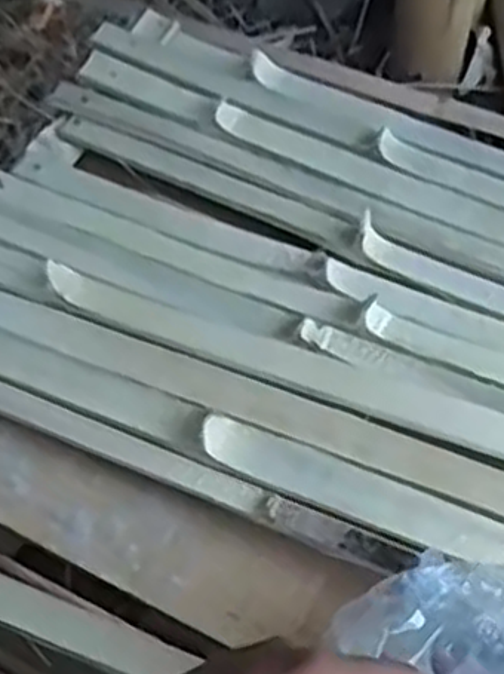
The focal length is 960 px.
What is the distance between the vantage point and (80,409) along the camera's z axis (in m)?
0.609

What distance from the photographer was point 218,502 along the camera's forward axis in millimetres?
569

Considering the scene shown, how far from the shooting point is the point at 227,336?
2.110ft

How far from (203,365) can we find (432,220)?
20.4 cm

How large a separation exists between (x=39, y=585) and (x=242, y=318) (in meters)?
0.224

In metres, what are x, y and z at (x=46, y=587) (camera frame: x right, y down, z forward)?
(-0.121, 0.146, 0.548)

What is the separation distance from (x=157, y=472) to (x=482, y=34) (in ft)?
2.706

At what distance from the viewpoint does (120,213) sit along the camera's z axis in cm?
71.2

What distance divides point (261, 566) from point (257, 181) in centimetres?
29.2

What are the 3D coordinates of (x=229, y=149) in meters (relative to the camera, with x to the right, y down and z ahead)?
(-0.017, -0.133, 0.740)

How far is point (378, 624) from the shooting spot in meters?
0.428

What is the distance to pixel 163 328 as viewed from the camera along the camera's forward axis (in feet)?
2.118

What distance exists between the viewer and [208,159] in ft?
2.424

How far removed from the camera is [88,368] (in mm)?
623

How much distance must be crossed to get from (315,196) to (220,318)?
120 mm

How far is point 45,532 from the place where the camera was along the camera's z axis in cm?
58.1

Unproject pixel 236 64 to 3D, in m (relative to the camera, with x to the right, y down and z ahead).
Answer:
(-0.012, -0.207, 0.800)

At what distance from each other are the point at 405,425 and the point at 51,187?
0.311 meters
